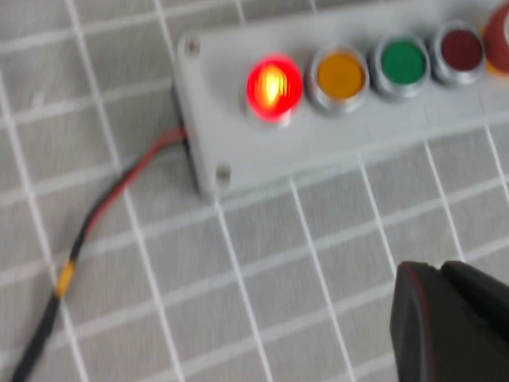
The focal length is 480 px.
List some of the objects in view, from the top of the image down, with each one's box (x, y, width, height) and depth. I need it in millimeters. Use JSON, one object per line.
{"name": "gray control box", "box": [176, 0, 333, 197], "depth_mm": 222}
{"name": "black and red cable", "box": [11, 129, 175, 253], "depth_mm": 253}

